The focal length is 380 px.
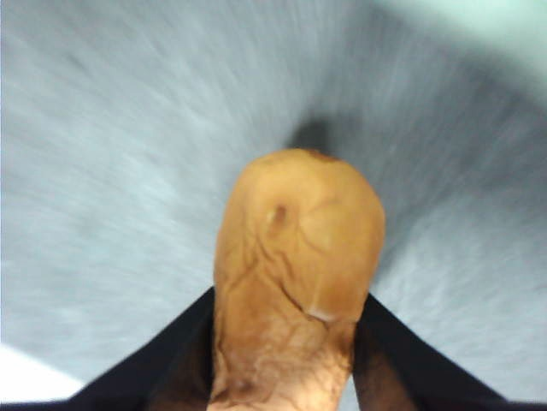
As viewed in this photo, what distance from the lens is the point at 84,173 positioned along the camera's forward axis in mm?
165

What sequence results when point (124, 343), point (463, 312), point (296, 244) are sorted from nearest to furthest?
point (296, 244) < point (463, 312) < point (124, 343)

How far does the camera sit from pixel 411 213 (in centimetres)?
15.7

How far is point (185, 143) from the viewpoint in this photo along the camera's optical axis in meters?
0.157

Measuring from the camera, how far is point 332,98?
146 millimetres

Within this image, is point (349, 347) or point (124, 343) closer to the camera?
point (349, 347)

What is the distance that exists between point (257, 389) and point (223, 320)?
1.9cm

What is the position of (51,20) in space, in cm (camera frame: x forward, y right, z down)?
(14.7, -8.7, -7.0)

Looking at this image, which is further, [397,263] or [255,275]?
[397,263]

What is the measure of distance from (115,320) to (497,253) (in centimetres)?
17.3

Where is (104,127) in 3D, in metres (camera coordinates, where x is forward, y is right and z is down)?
(0.158, -0.072, -0.032)

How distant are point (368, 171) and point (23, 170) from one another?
147 millimetres

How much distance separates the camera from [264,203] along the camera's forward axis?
0.329 ft

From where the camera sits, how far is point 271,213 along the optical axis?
0.324ft

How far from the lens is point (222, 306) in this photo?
98mm

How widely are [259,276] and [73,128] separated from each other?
11.3cm

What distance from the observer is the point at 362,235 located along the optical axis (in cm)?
9.6
